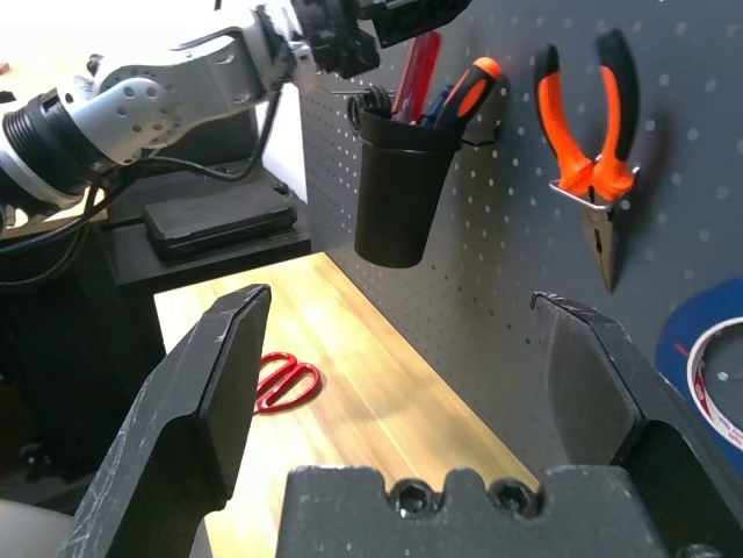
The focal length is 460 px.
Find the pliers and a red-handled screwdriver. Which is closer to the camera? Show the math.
Pliers: at (597, 183), depth ≈ 26.5 cm
Red-handled screwdriver: at (470, 92), depth ≈ 33.7 cm
Depths: 26.5 < 33.7
Closer to the camera: pliers
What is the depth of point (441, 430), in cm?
48.8
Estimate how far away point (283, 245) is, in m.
1.10
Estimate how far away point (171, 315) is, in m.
0.67
